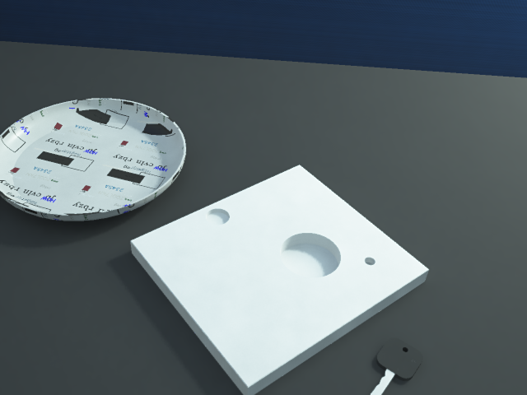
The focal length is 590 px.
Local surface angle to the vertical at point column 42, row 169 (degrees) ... 90 deg
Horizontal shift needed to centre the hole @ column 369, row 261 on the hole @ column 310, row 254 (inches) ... 2 in
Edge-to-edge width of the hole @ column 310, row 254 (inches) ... 2 in
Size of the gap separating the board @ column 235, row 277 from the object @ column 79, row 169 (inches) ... 1 in
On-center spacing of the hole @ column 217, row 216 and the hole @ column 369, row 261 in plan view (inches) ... 5 in
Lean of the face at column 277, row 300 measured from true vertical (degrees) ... 90 deg
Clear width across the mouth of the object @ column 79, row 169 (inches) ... 7 in
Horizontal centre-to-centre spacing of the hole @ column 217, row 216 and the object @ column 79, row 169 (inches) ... 6 in
